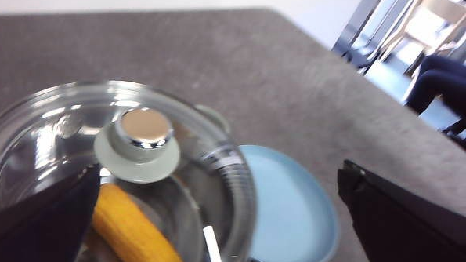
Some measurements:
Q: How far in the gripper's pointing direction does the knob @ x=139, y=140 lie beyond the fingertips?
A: about 13.5cm
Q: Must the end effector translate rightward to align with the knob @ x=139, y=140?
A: no
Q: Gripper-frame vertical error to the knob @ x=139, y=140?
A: down by 5.4cm
